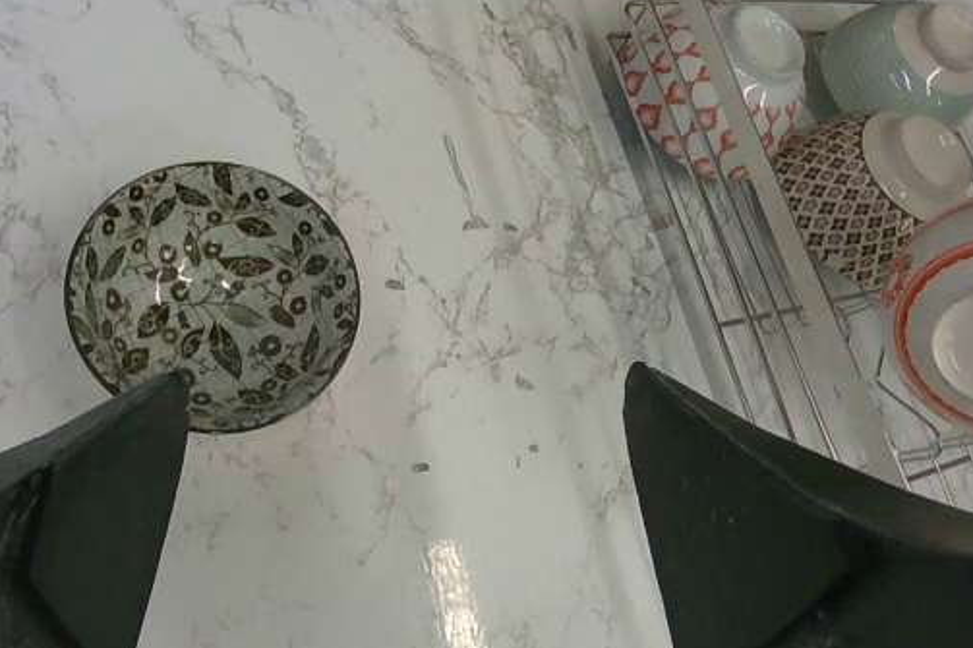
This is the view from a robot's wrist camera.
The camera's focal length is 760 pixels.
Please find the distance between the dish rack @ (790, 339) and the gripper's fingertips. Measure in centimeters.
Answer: 38.6
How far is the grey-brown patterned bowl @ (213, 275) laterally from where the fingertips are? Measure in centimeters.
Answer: 9.1 left
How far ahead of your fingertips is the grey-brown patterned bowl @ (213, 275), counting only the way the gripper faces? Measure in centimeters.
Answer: 15.3
